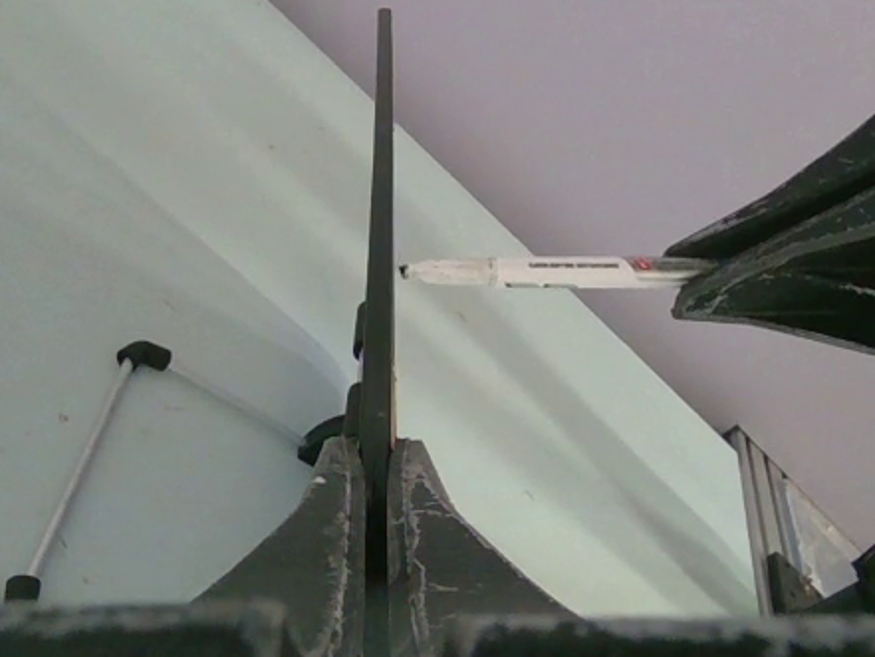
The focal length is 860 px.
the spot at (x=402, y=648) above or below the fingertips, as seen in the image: below
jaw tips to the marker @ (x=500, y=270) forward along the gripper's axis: 118 millimeters
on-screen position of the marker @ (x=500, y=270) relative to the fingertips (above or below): above
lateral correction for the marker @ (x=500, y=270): right
